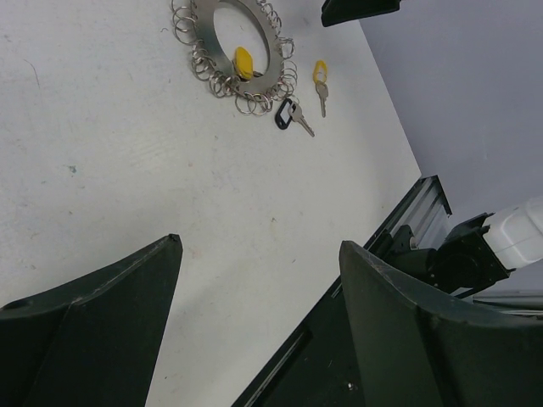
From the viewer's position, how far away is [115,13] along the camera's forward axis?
0.276 metres

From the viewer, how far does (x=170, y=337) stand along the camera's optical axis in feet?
0.824

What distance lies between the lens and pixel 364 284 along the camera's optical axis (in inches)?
4.32

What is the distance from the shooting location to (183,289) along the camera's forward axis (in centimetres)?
26.6

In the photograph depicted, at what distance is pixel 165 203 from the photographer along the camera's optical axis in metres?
0.271

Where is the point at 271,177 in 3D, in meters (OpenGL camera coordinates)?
(0.002, 0.032, -0.363)

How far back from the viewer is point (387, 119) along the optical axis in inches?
23.61

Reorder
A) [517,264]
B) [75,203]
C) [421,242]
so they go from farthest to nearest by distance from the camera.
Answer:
[421,242]
[517,264]
[75,203]

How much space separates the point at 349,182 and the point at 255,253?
8.17 inches

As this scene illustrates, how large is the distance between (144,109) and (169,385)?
21.6 centimetres

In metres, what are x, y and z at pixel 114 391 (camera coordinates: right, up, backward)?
(-0.043, -0.051, -0.091)

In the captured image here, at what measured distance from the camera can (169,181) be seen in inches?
10.93

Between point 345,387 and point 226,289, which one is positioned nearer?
point 226,289

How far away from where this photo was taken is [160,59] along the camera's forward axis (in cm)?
29.6

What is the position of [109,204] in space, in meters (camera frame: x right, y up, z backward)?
(-0.116, 0.002, -0.241)

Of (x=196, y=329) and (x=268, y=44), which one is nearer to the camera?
(x=196, y=329)

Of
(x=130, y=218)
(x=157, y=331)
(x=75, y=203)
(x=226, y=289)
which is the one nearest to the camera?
(x=157, y=331)

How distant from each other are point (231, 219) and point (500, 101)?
0.546m

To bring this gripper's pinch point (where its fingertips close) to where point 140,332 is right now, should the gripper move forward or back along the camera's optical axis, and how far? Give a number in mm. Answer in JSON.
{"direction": "back", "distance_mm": 42}

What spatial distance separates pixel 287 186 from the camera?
1.235 feet

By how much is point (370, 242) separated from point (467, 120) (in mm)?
339

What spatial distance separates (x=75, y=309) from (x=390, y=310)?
75 millimetres

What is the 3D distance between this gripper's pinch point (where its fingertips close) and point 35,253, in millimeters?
151

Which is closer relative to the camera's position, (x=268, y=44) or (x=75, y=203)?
(x=75, y=203)

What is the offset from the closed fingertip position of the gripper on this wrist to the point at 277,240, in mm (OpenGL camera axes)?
(13, -17, -199)

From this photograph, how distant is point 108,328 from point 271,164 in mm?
295

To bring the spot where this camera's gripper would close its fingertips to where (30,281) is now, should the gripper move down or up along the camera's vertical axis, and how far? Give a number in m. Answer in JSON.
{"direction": "down", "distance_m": 0.028}
